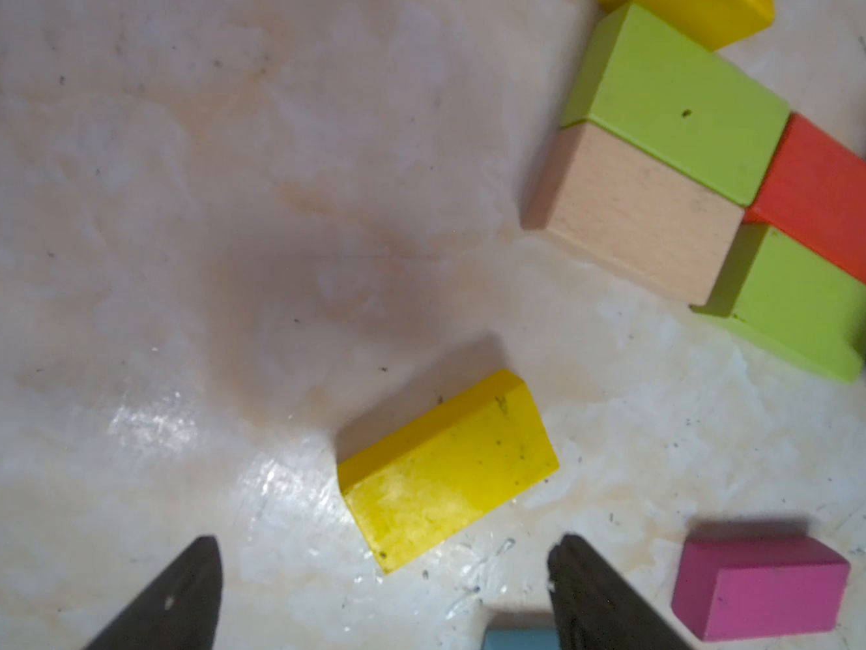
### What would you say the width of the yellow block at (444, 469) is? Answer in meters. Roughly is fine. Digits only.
0.03

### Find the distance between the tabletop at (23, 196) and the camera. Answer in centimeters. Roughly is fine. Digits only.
11

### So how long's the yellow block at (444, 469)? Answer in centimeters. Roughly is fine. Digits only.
6

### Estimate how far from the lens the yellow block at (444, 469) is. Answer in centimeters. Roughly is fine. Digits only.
13

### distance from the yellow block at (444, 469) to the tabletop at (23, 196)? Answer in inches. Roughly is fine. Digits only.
5

